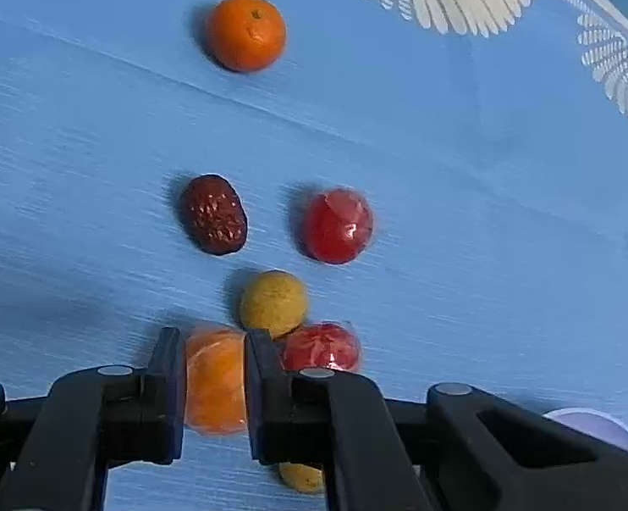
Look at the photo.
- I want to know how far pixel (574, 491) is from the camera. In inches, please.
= 2.7
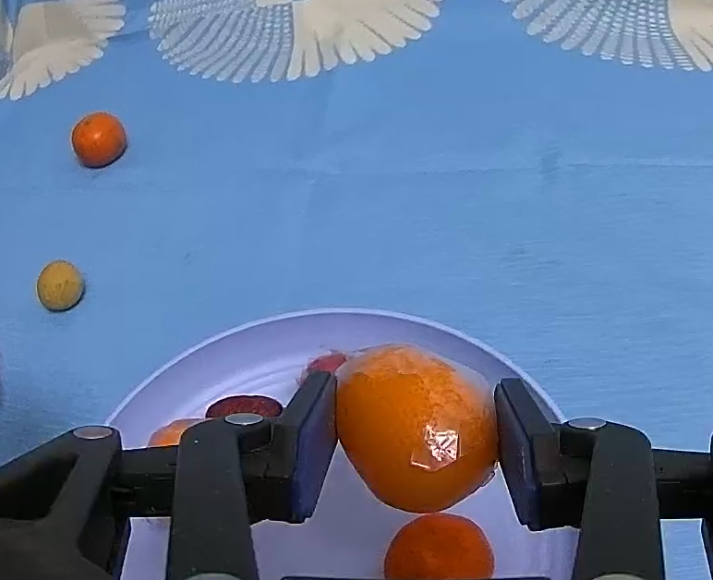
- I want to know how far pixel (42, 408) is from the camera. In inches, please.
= 12.5
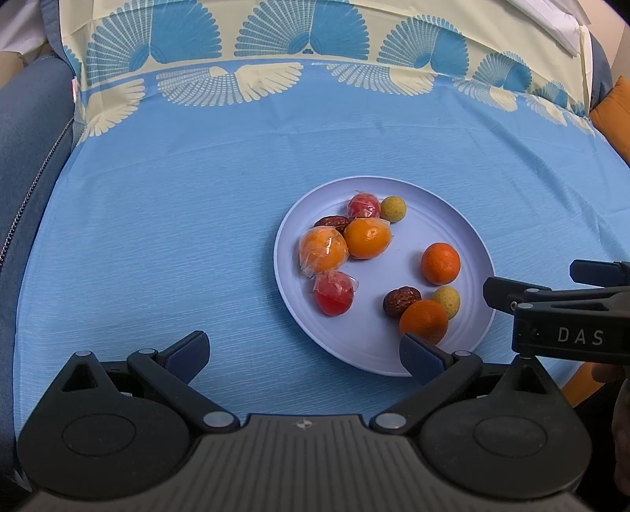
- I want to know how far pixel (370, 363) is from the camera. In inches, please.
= 7.8
